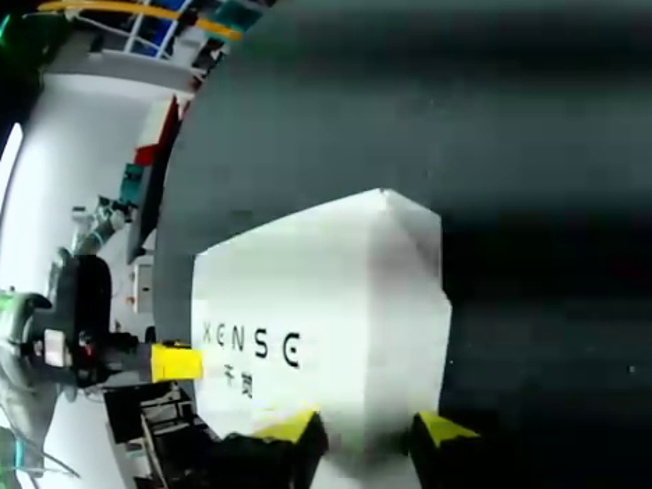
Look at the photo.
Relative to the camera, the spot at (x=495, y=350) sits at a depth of 0.10 m.
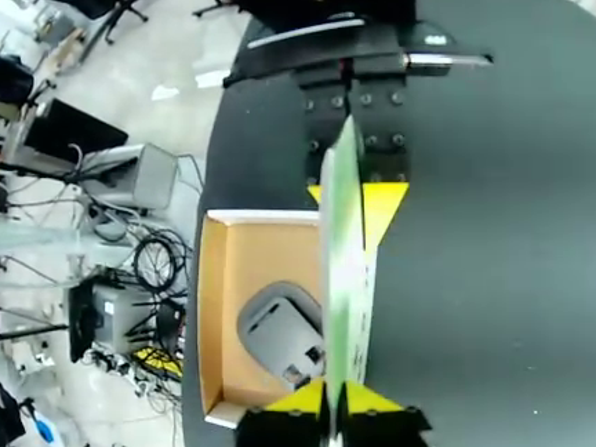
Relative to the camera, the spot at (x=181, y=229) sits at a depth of 1.05 m.
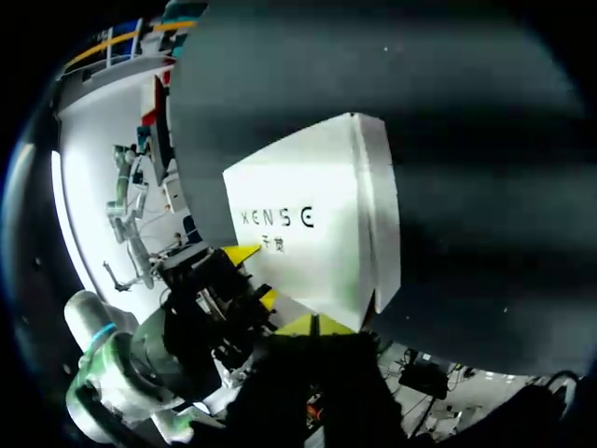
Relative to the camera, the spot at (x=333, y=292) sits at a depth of 0.15 m.
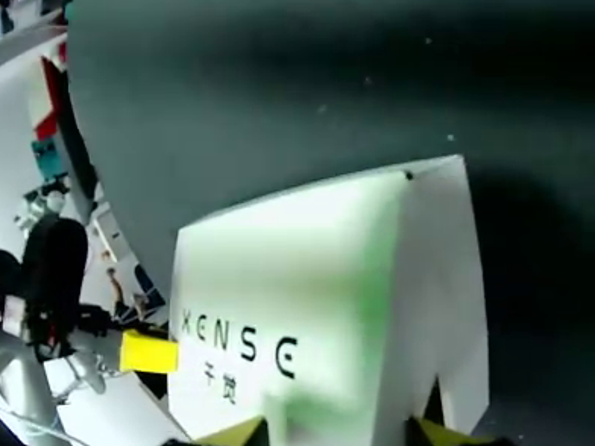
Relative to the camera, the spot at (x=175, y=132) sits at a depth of 0.26 m.
